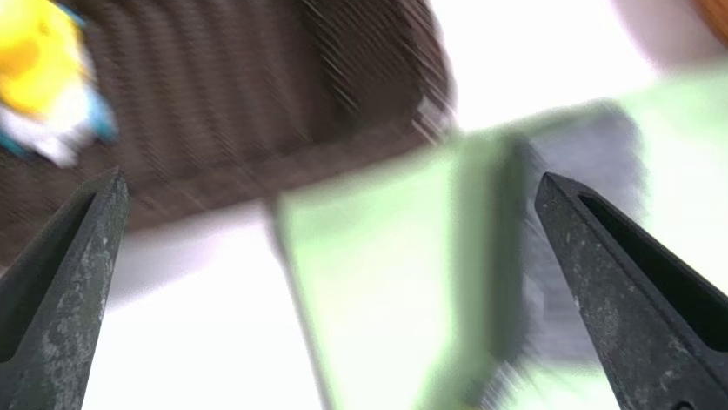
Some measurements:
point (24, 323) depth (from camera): 76 mm
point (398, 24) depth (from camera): 273 mm
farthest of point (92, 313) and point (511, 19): Point (511, 19)
